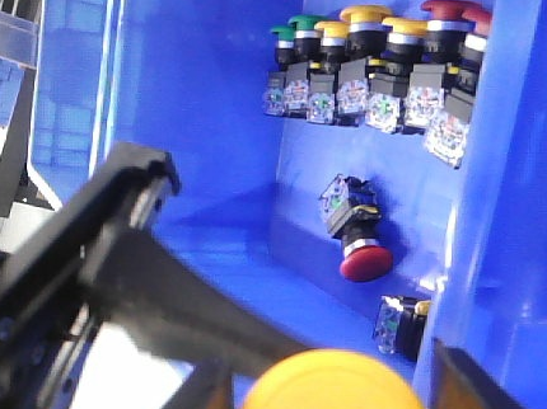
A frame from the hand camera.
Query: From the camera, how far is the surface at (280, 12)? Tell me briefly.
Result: About 23.2 inches from the camera.
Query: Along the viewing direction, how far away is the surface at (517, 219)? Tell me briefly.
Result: About 6.8 inches from the camera.
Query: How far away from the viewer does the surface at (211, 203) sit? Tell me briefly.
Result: About 23.0 inches from the camera.
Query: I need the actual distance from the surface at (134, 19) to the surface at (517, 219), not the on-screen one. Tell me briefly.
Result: Roughly 17.0 inches.
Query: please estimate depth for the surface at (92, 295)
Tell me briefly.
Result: About 6.9 inches.
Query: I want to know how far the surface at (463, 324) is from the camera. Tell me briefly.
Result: That's 6.9 inches.
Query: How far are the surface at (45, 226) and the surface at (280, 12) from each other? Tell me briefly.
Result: Somewhere around 18.0 inches.
